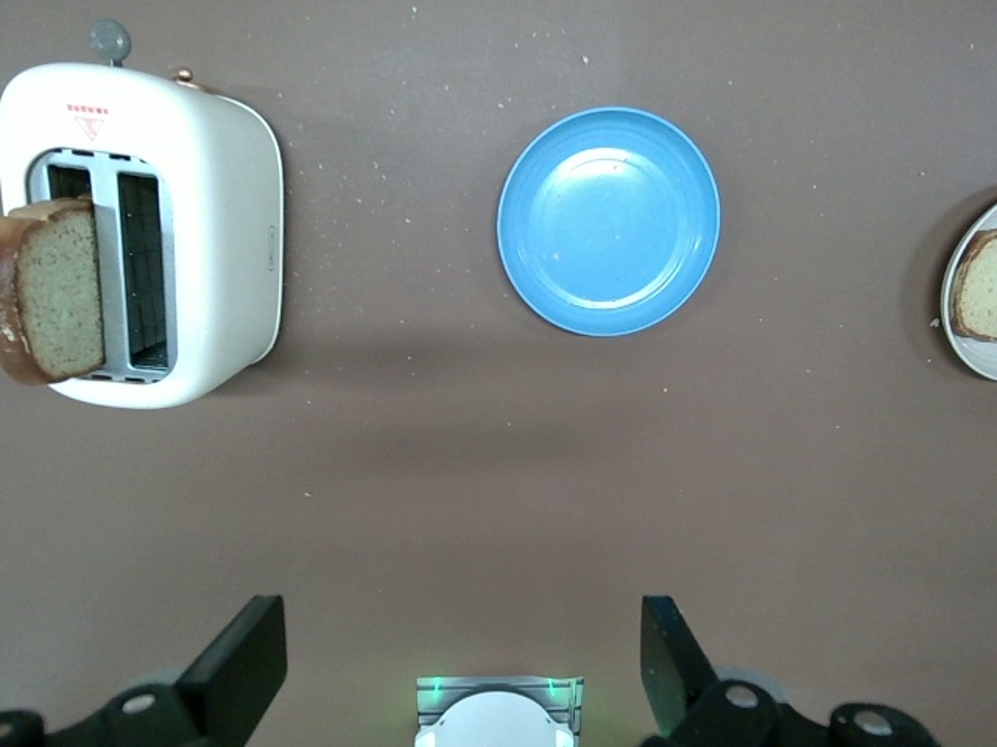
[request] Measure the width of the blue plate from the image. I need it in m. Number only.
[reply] 0.198
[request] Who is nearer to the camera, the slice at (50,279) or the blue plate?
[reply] slice
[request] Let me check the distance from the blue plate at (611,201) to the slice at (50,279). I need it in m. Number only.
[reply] 0.422
